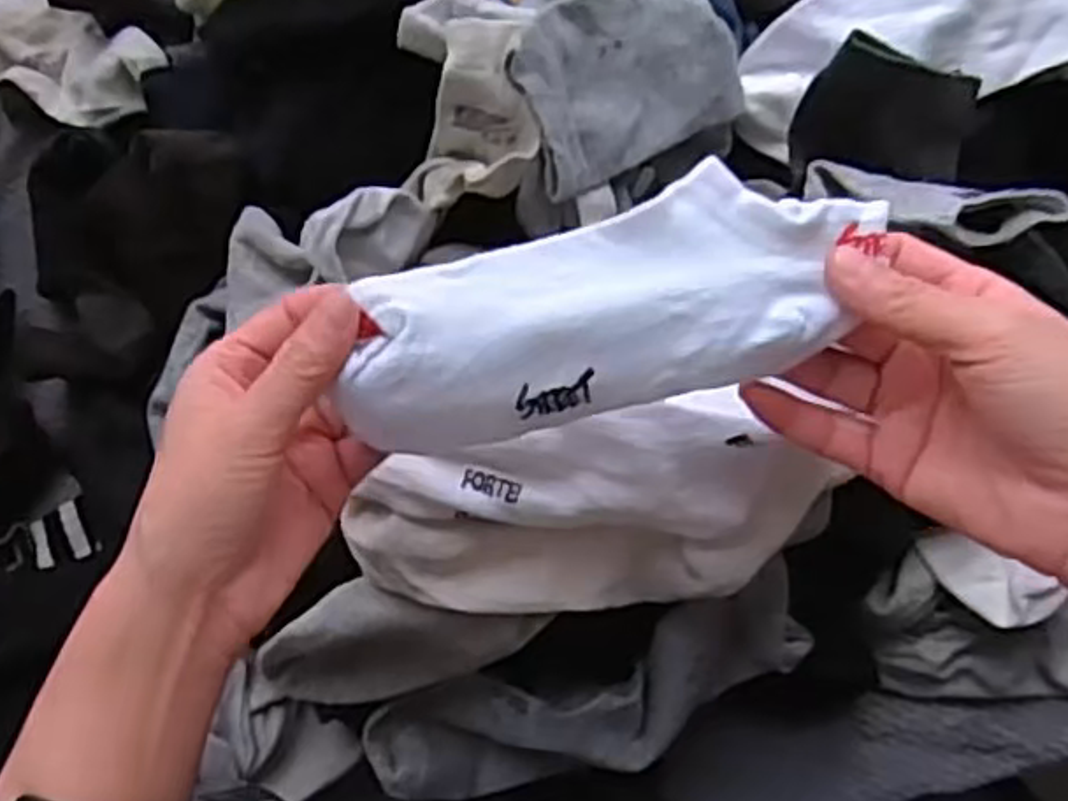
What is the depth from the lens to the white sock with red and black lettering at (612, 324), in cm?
36.2
